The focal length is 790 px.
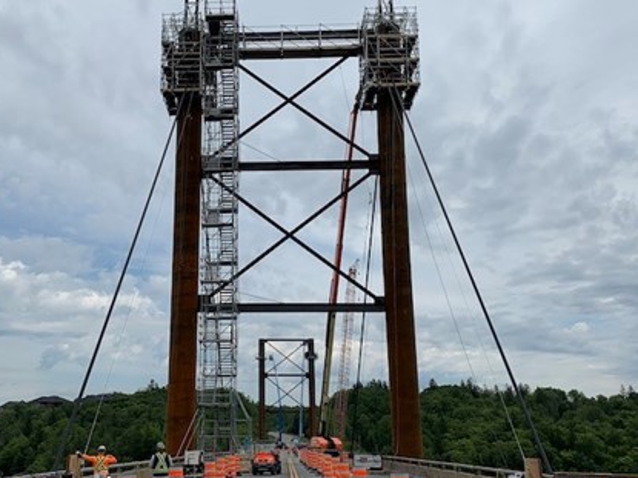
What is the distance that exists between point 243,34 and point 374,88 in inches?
297

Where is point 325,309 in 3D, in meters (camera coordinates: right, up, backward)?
(0.28, -3.34, -37.27)

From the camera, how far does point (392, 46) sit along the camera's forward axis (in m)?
40.2

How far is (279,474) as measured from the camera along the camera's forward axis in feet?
140

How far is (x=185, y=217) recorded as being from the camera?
36.8 m

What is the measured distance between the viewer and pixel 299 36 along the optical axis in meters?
41.1

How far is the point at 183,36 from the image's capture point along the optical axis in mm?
39861

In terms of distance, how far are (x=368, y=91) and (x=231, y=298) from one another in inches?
501

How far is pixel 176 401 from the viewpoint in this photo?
3452 cm

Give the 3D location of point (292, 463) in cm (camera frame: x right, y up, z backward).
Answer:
(-229, -1961, -6855)

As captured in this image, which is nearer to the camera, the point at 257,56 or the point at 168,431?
the point at 168,431

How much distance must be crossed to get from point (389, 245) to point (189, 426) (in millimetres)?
12368

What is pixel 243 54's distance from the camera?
41.1 m

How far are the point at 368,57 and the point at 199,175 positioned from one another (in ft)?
33.9

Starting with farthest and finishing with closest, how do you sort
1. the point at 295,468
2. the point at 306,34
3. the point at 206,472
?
the point at 295,468 > the point at 306,34 > the point at 206,472

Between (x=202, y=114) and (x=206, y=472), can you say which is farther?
(x=202, y=114)

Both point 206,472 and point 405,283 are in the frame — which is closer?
point 206,472

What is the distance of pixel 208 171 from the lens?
39.3m

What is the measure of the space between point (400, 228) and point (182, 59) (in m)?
13.7

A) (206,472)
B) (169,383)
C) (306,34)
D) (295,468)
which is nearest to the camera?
(206,472)

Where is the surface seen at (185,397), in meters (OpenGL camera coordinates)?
(-5.96, -7.07, -34.68)

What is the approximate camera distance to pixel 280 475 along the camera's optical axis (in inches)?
1631

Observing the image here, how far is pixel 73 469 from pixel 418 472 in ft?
60.4
